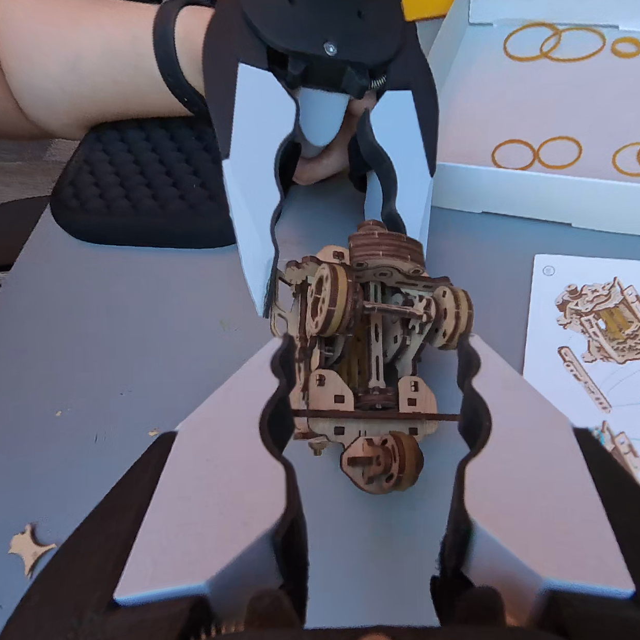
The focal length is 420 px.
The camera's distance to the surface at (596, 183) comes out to 20.5 cm.
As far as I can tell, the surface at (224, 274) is 29.4 cm from the camera.
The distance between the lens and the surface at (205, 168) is 32.2 cm.
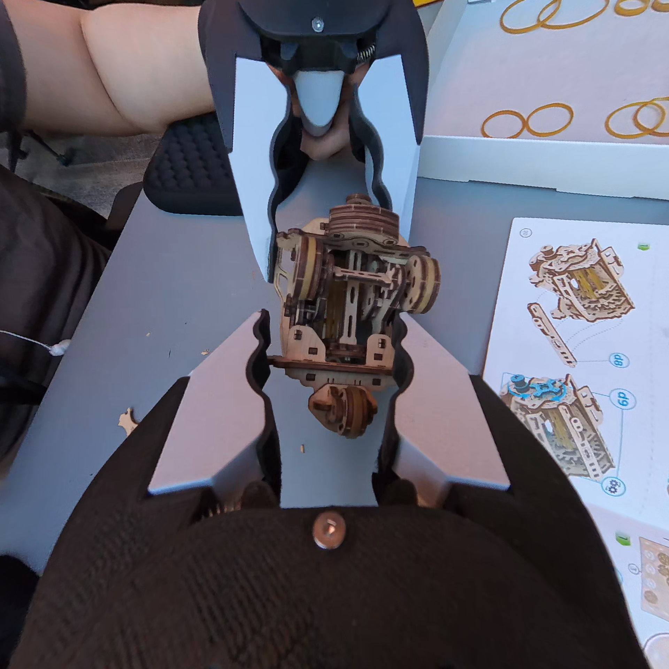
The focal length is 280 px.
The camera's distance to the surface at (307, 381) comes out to 13.1 cm.
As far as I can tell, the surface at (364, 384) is 13.4 cm from the camera.
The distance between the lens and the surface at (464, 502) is 5.8 cm.
